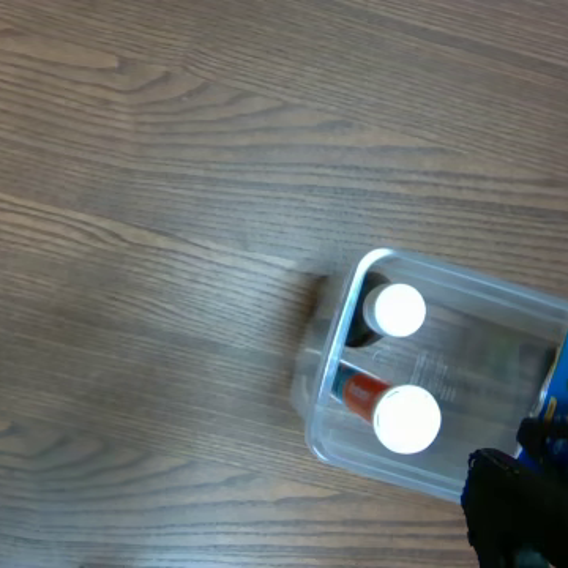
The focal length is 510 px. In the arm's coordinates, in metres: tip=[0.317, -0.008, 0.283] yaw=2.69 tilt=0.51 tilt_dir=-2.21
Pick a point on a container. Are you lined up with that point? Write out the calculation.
Container: at (477, 355)
Spot straight below the gripper: (174, 346)
Offset right in the picture ≈ 0.240 m
Offset up in the picture ≈ -0.006 m
Picture right, in the arm's axes = (cos(yaw), sin(yaw)) = (cos(2.69), sin(2.69)) = (-0.900, 0.436)
Picture up, in the arm's axes = (-sin(yaw), cos(yaw)) = (-0.436, -0.900)
Move = offset right × picture right + offset up × picture up = 0.240 × (-0.900, 0.436) + (-0.006) × (-0.436, -0.900) = (-0.213, 0.110) m
Target = tip + move = (0.317, -0.008) + (-0.213, 0.110) = (0.104, 0.102) m
Length of the move = √((-0.213)² + 0.110²) = 0.240 m
Lined up (within 0.02 m)? 0.240 ≥ 0.02, so no
